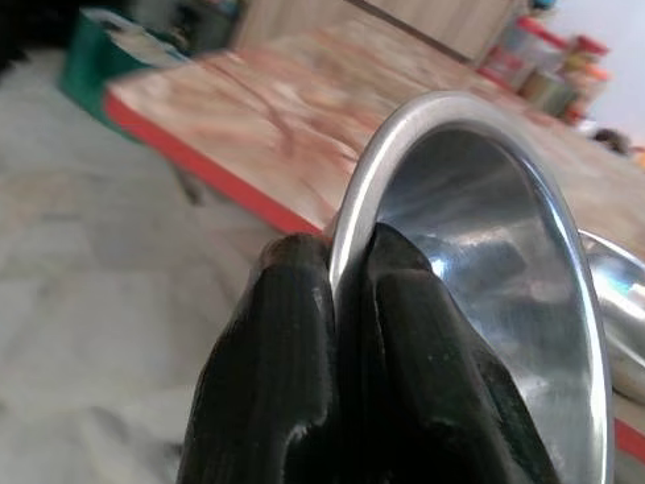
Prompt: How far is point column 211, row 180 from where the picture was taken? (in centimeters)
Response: 39.7 cm.

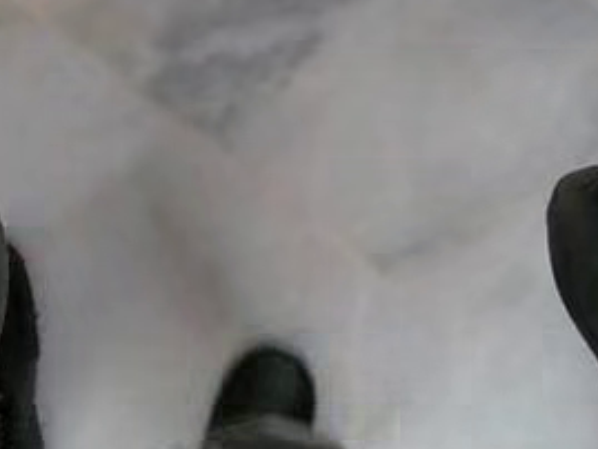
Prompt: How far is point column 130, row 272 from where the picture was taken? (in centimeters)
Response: 64.9 cm.

